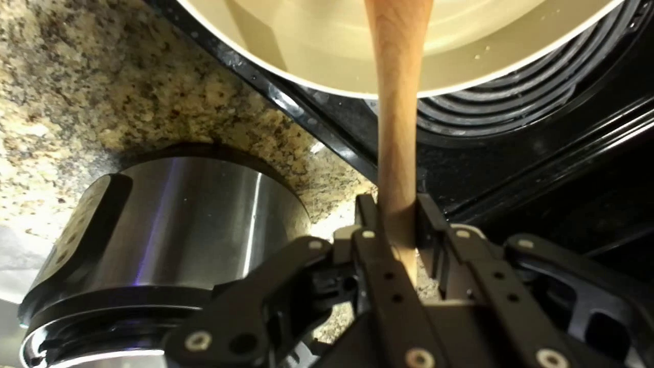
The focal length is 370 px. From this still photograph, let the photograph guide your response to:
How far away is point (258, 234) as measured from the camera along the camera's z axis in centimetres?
33.1

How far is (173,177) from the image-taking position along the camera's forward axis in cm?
33.4

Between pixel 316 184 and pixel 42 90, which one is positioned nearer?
pixel 42 90

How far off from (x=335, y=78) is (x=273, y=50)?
40 mm

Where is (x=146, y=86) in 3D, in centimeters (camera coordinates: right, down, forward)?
(-16.8, -9.0, 34.4)

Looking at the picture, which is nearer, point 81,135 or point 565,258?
point 565,258

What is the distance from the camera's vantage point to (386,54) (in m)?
0.153

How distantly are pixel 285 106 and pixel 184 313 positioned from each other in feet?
0.553

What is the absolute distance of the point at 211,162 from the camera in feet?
1.154

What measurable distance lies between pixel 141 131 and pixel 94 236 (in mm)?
131

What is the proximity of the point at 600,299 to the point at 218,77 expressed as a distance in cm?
32.5

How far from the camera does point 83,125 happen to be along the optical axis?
1.210 feet

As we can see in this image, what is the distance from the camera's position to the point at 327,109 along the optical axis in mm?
312

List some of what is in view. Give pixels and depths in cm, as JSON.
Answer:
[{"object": "steel cooker pot", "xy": [204, 220], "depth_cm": 31.1}, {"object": "straight spoon handle", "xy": [398, 133], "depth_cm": 15.6}, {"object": "granite counter", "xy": [66, 102], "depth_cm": 35.0}]

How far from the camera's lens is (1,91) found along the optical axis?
33.8 cm

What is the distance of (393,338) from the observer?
0.241ft

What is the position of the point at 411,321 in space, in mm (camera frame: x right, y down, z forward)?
(17, 29, 79)
